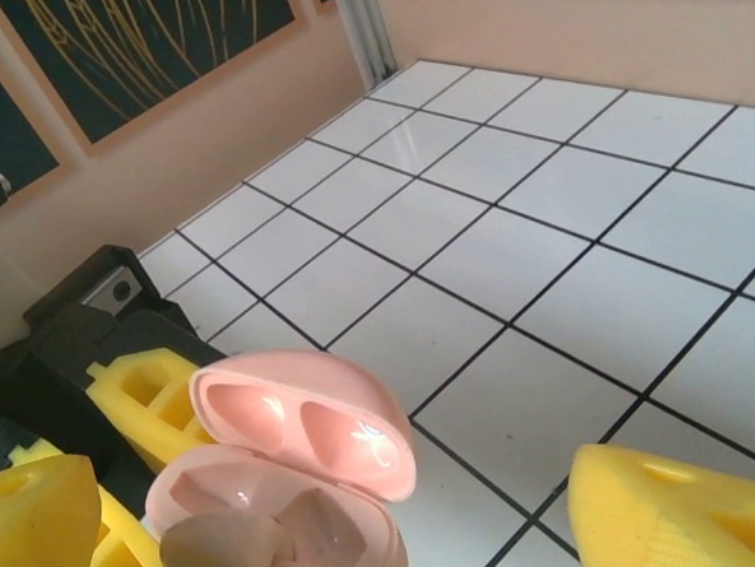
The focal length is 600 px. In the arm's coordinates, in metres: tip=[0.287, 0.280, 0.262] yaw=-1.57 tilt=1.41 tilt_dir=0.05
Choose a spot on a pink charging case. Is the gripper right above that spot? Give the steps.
Pink charging case: pixel (311, 454)
Going straight down, the gripper lands at: (345, 510)
Gap right in the picture ≈ -0.004 m
Gap up in the picture ≈ 0.010 m
Picture right, in the arm's axes = (cos(yaw), sin(yaw)) = (cos(-1.57), sin(-1.57)) = (0.001, -1.000)
Picture up, in the arm's axes = (-sin(yaw), cos(yaw)) = (1.000, 0.001)
Move = gap right * picture right + gap up * picture up = -0.004 * (0.001, -1.000) + 0.010 * (1.000, 0.001) = (0.010, 0.004) m
Target = tip + move = (0.287, 0.280) + (0.010, 0.004) = (0.297, 0.284) m
Distance to move = sqrt(0.010^2 + 0.004^2) = 0.011 m
Lined up (within 0.02 m)? 0.011 < 0.02, so yes
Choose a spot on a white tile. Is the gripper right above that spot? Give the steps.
White tile: pixel (622, 313)
Going straight down, the gripper lands at: (345, 510)
Gap right in the picture ≈ 0.132 m
Gap up in the picture ≈ 0.245 m
Picture right, in the arm's axes = (cos(yaw), sin(yaw)) = (cos(-1.57), sin(-1.57)) = (0.001, -1.000)
Picture up, in the arm's axes = (-sin(yaw), cos(yaw)) = (1.000, 0.001)
Move = gap right * picture right + gap up * picture up = 0.132 * (0.001, -1.000) + 0.245 * (1.000, 0.001) = (0.245, -0.132) m
Target = tip + move = (0.287, 0.280) + (0.245, -0.132) = (0.532, 0.148) m
Distance to move = sqrt(0.245^2 + (-0.132)^2) = 0.278 m
Lined up (within 0.02 m)? 0.278 >= 0.02, so no
